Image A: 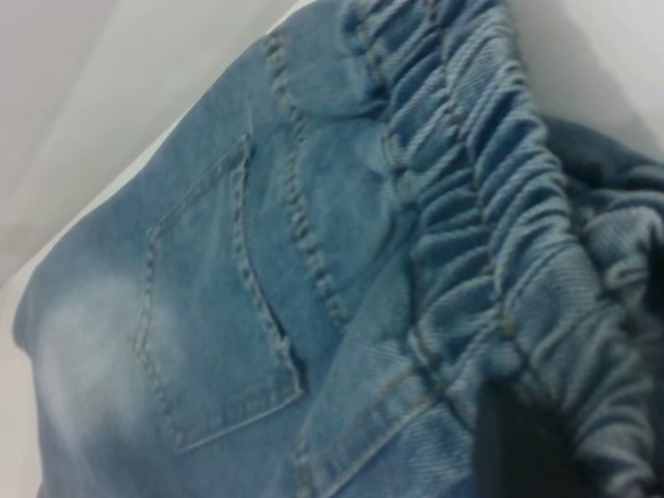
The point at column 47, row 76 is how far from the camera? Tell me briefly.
About 15.9 inches.
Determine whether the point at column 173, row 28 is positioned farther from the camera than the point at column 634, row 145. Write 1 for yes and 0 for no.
1
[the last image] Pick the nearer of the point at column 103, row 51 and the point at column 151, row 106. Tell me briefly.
The point at column 103, row 51, I think.
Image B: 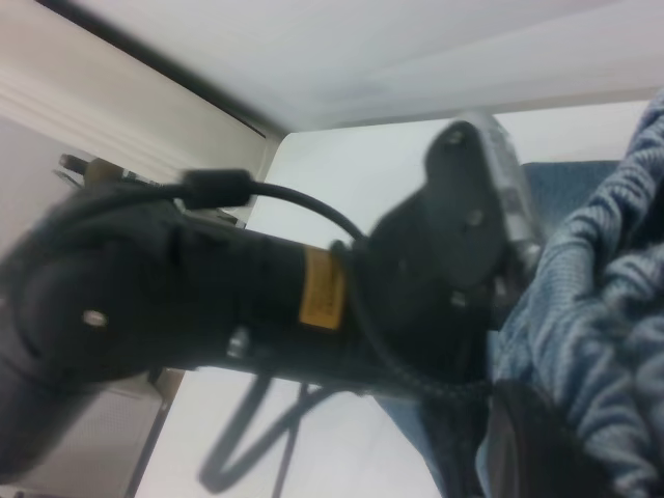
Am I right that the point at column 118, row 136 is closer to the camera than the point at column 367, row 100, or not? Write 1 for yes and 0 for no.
0
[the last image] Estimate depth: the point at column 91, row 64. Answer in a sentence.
The camera is 32.7 inches from the point at column 91, row 64.
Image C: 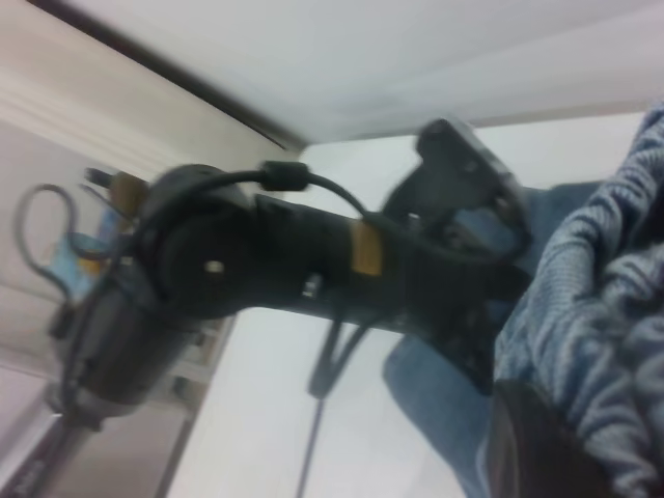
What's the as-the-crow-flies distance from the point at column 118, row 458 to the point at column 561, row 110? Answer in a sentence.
My estimate is 121.7 inches.
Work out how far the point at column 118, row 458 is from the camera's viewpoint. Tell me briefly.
124.3 inches.
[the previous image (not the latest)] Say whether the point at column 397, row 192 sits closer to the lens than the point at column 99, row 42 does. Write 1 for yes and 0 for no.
1
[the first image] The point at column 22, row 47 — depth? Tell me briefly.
Roughly 14.6 inches from the viewpoint.
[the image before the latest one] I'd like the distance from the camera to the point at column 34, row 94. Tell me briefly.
31.4 inches.
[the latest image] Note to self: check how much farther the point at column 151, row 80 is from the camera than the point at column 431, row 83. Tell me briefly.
9.8 inches farther.
